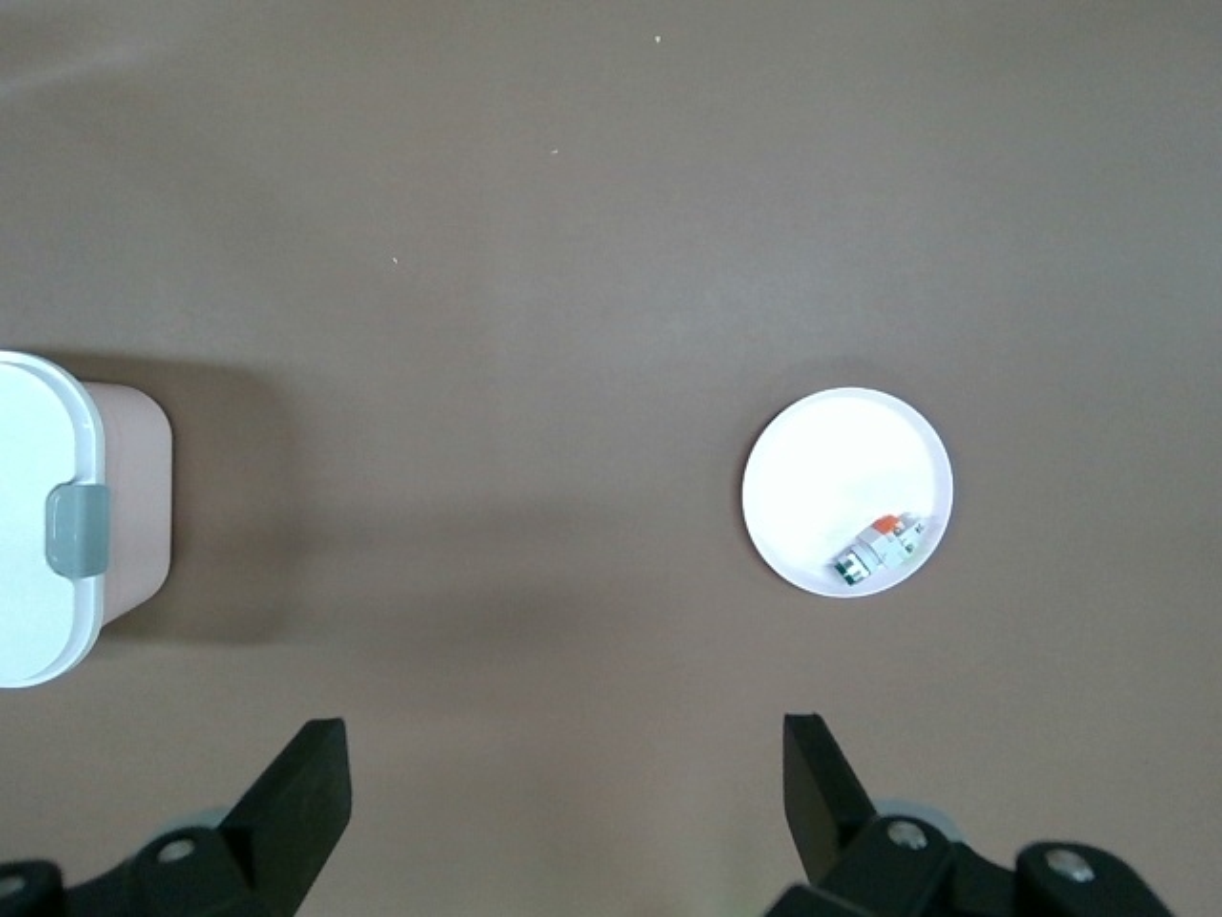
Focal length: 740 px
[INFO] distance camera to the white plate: 64.8 cm.
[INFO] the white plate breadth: 18.2 cm.
